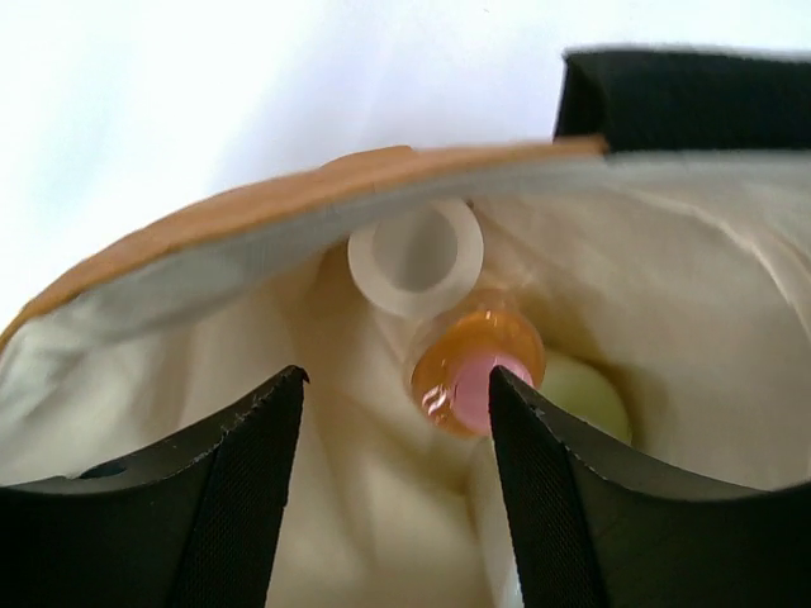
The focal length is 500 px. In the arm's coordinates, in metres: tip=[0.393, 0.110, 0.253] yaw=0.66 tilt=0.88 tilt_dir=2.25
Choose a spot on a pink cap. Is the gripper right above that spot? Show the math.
Pink cap: pixel (475, 376)
Spot straight below the gripper: (401, 339)
Offset right in the picture ≈ 0.031 m
Offset up in the picture ≈ -0.006 m
Picture right, in the arm's axes = (cos(yaw), sin(yaw)) = (cos(0.66), sin(0.66)) = (0.790, 0.613)
Picture up, in the arm's axes = (-sin(yaw), cos(yaw)) = (-0.613, 0.790)
Move = offset right × picture right + offset up × picture up = 0.031 × (0.790, 0.613) + (-0.006) × (-0.613, 0.790) = (0.028, 0.014) m
New position = tip + move = (0.393, 0.110) + (0.028, 0.014) = (0.421, 0.124) m
Distance to move = √(0.028² + 0.014²) = 0.031 m
Lined up (within 0.02 m)? 0.031 ≥ 0.02, so no
